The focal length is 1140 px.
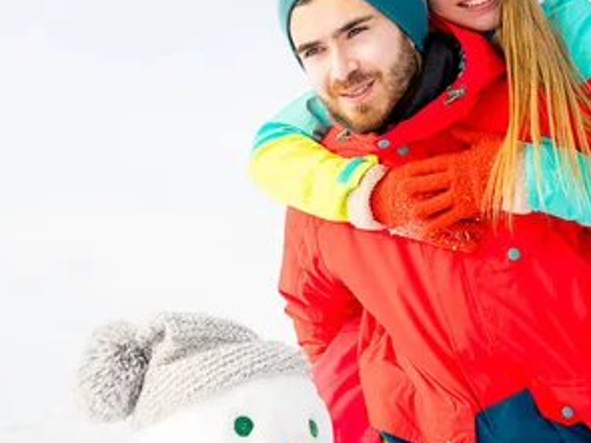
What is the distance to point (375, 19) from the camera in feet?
6.08

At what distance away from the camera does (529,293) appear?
1.94 meters

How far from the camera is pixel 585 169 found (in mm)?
1782

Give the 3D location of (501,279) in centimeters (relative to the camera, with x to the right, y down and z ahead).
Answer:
(35, 10, 194)

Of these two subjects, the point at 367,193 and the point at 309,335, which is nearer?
the point at 367,193

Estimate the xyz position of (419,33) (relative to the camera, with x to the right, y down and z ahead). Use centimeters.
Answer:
(21, -31, 191)

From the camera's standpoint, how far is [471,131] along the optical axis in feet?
6.38

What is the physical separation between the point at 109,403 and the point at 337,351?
30.9 inches

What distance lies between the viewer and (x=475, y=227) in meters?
1.93

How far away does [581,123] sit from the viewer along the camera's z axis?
188cm

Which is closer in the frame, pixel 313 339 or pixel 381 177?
pixel 381 177

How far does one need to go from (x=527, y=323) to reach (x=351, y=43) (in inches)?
22.4

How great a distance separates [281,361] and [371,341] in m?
0.66

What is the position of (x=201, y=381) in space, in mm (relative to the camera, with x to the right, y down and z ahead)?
(-121, 207, 1464)

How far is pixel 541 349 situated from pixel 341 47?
626 mm

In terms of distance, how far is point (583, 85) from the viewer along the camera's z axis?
1957 millimetres

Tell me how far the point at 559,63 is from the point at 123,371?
36.8 inches

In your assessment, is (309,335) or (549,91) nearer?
(549,91)

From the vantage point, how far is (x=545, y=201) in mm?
1765

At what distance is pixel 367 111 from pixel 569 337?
20.9 inches

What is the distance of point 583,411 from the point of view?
1.99 meters
